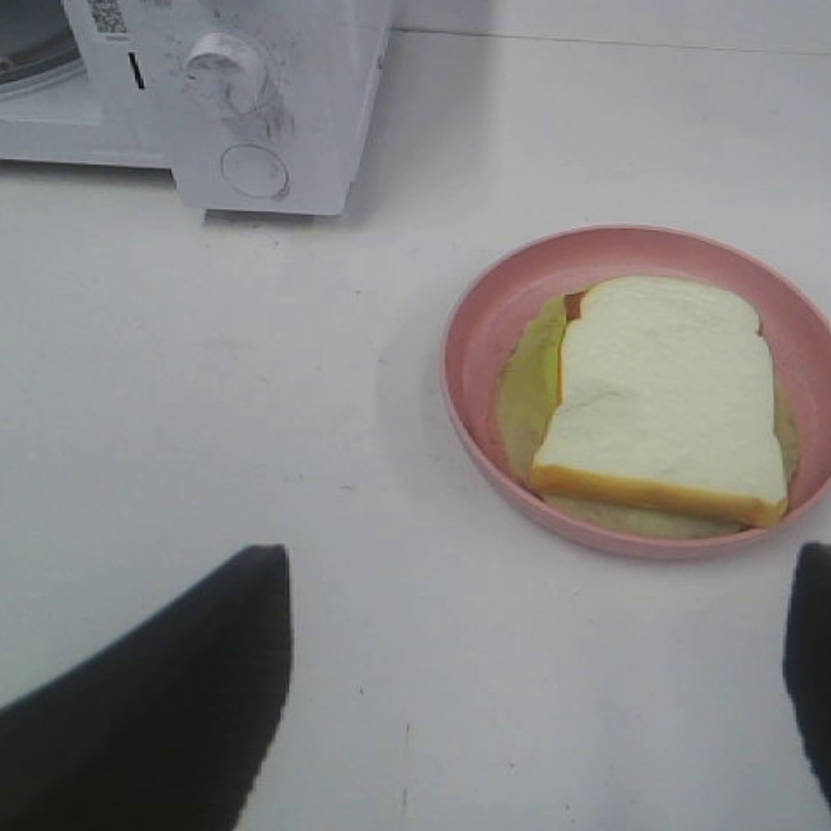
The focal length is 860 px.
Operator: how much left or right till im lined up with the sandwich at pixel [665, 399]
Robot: Roughly 2.4 inches right.
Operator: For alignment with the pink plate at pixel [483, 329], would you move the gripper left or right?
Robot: left
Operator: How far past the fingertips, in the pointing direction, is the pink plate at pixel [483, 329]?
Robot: 13.6 inches or so.
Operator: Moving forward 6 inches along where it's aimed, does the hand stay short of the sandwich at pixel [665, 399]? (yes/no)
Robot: yes
